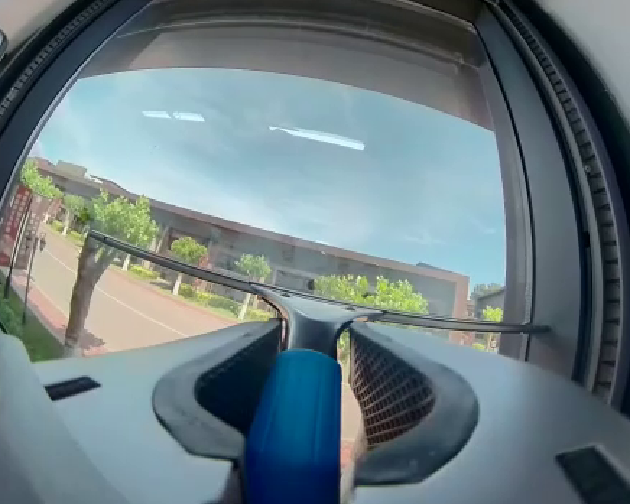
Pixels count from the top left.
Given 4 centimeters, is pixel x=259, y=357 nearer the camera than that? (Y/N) N
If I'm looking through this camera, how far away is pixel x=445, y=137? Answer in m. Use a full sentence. Pixel x=445, y=137 has a depth from the camera of 0.31 meters.
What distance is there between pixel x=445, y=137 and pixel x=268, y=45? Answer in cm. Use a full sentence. Measured point to point, pixel x=445, y=137 and pixel x=268, y=45 are 41 centimeters apart.
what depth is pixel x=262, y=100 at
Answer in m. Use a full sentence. Looking through the camera, pixel x=262, y=100 is about 0.33 meters away.
